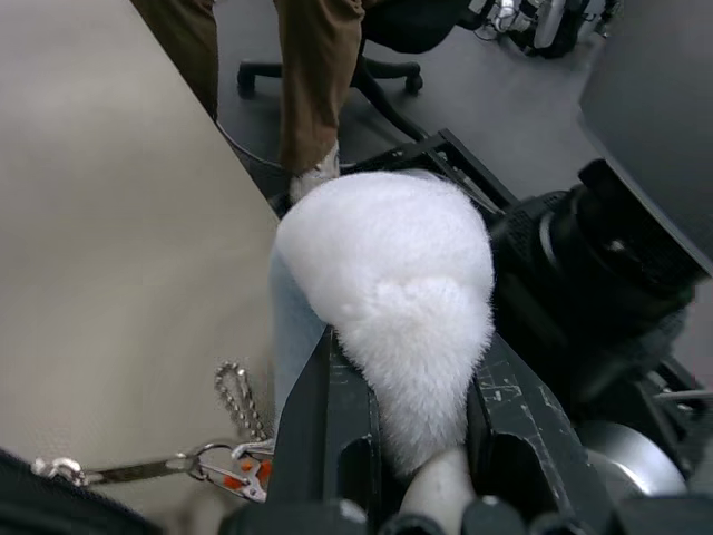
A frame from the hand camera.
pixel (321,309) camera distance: 7.5cm
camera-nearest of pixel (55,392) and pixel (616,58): Pixel (55,392)
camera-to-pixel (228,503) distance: 11.1cm
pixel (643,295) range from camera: 22.6cm
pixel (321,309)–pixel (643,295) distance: 21.6cm
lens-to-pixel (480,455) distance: 6.1cm
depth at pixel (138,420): 11.5cm
